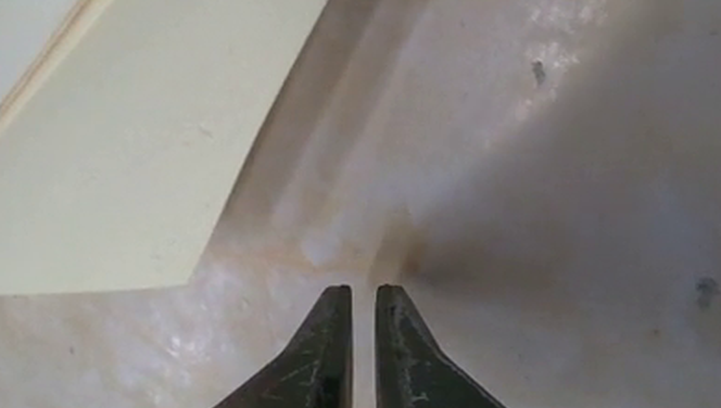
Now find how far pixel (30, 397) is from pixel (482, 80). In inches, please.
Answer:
~6.8 inches
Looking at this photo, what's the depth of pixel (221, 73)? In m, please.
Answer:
It's about 0.148 meters away.
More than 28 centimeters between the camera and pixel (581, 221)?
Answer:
No.
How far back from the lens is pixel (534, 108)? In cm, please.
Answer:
12.9 centimeters from the camera.
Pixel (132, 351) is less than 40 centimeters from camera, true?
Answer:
Yes.
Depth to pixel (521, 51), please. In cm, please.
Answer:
It's about 12.6 centimeters away.
